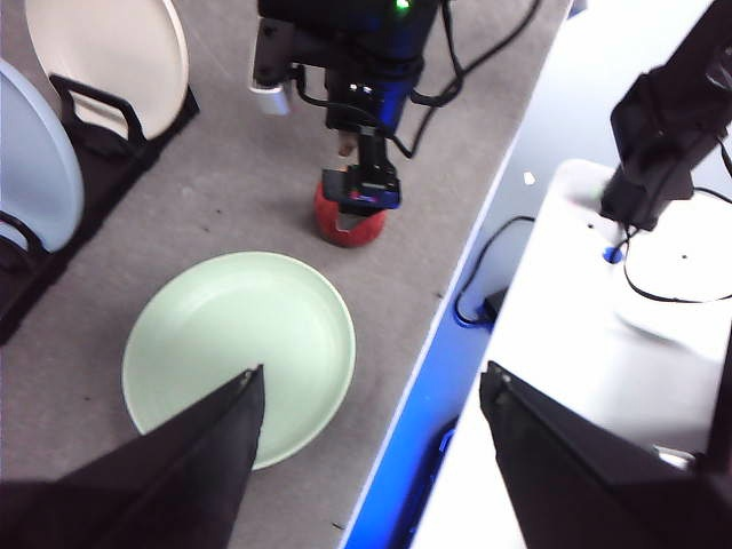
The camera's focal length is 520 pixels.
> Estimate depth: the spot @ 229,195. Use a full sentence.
In camera coordinates, the spot @ 229,195 has a depth of 0.557 meters.
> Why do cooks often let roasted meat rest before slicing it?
Resting helps the meat hold on to more of its juices when it is cut.
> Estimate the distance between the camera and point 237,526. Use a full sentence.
In this image, the depth of point 237,526 is roughly 0.414 meters.
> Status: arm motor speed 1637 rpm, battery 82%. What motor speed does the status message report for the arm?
The reported arm motor speed is 1637 rpm.
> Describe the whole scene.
A round pale green plate lies on a grey surface, with more plates standing in a dark rack on the left. Near the top, a black robot arm with cables reaches down to a red object. On the right are a blue strip, a white surface and another dark piece of equipment with a cable.
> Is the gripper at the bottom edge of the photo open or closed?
The gripper is open, with a wide gap between its two dark fingers.
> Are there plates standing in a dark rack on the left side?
Yes, plates are standing in a dark rack on the left.
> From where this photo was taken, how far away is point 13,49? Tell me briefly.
Point 13,49 sits 0.664 meters from the camera.
